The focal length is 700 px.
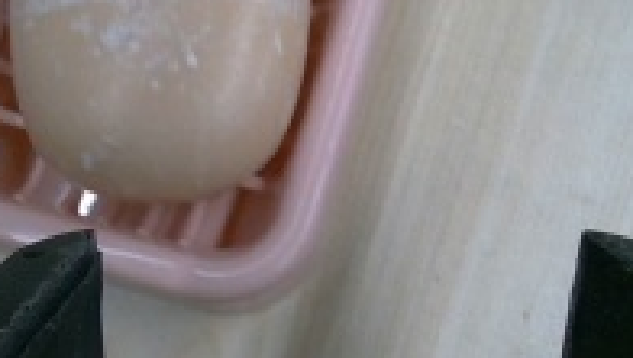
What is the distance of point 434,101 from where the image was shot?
0.556 feet

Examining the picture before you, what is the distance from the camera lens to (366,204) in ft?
0.536

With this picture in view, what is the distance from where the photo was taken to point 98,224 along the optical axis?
13.7 centimetres

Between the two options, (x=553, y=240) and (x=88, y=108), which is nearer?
(x=88, y=108)

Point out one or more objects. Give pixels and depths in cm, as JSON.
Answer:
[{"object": "dish", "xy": [159, 269], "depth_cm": 12.8}]

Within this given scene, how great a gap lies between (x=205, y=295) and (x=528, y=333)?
0.249 ft

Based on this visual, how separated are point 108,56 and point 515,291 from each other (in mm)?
102

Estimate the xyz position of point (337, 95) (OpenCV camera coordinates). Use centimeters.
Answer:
(0.4, -1.6, 13.4)

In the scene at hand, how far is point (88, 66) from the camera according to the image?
0.121m

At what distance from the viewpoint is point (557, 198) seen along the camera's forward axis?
0.544 feet

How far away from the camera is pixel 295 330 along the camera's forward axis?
6.17 inches

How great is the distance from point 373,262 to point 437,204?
2.0 cm

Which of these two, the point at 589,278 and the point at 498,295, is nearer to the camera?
the point at 589,278

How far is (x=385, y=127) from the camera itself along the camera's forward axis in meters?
0.167

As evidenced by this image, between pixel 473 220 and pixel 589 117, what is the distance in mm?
38

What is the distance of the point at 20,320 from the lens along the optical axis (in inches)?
2.80

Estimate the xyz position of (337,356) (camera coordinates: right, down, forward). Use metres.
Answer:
(0.005, 0.040, 0.156)

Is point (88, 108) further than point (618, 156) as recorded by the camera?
No
